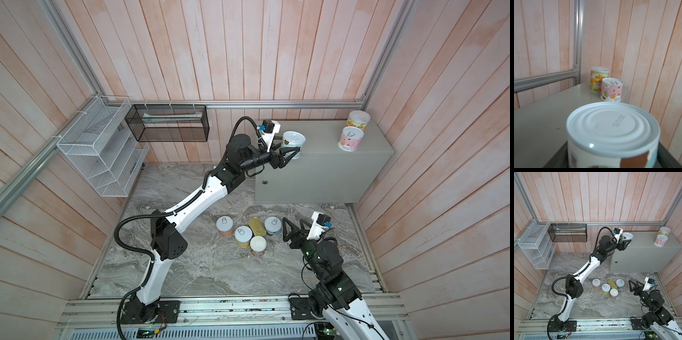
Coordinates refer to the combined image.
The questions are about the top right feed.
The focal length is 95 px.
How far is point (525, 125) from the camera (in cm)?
19.1
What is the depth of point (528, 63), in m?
0.35
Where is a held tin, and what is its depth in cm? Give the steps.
Pixel: (613, 130)
Opposite edges: (567, 134), (660, 134)
Span in pixels = 660 − 567 = 93 px
True span ≈ 6.3 cm
Depth = focal length × true span ÷ span in pixels = 95 × 6.3 ÷ 93 = 6.4 cm
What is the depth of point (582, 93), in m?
0.35
